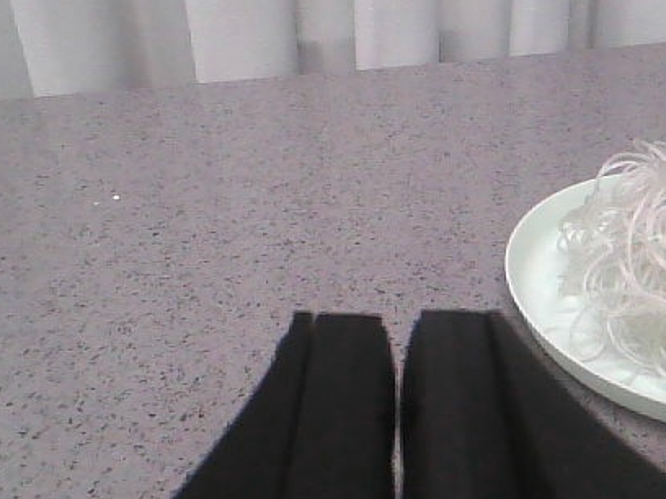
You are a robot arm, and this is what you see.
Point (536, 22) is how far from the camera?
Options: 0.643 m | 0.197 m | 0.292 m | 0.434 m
0.643 m
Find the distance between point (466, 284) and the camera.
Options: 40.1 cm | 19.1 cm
40.1 cm
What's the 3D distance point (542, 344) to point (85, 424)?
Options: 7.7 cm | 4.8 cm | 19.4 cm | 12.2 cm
19.4 cm
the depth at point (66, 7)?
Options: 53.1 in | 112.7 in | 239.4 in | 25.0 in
25.0 in
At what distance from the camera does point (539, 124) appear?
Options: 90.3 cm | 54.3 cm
54.3 cm
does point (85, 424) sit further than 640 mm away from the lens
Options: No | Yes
No
